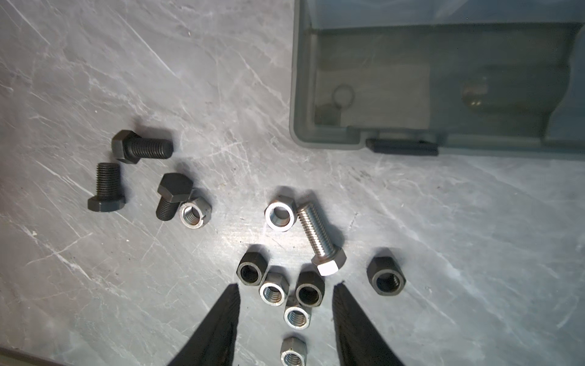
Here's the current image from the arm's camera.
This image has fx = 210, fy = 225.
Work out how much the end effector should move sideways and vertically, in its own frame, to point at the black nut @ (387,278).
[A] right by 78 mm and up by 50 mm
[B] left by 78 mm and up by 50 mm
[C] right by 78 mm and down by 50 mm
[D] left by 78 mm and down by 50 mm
C
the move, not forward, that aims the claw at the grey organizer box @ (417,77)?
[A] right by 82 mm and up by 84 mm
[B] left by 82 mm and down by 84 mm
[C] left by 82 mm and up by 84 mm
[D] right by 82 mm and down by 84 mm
A
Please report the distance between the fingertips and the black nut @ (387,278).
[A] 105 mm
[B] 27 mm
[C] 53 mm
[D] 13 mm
A
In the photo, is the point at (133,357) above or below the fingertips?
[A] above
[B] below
B
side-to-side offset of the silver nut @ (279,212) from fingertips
Left by 8 mm
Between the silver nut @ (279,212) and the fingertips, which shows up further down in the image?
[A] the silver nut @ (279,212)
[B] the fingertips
B
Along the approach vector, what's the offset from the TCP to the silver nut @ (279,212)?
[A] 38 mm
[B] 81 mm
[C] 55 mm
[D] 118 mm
B
